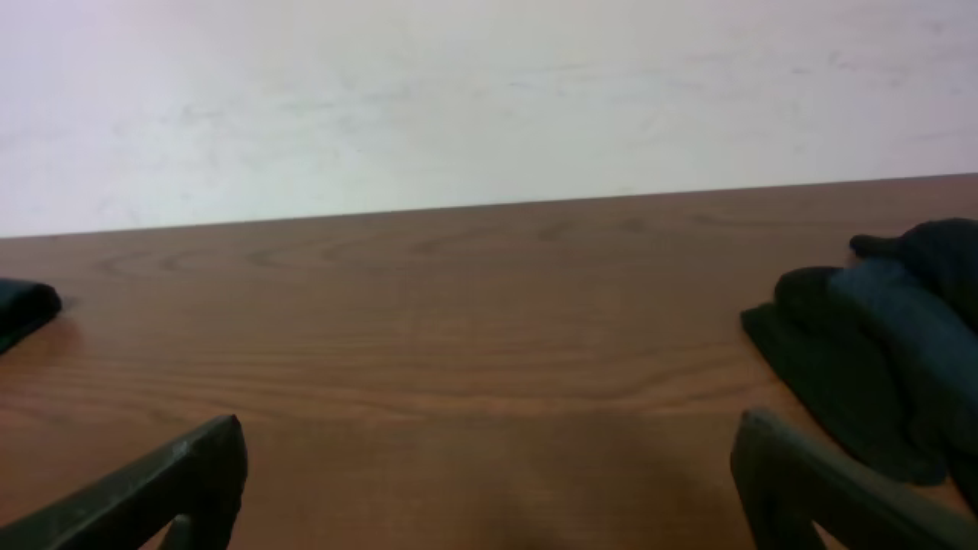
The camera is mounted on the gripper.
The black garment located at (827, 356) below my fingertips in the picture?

No.

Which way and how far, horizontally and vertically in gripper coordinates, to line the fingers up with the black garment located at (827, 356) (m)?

Right by 0.218 m / down by 0.108 m.

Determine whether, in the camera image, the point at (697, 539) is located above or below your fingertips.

Below.

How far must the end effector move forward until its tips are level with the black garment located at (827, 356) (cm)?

19.4 cm.

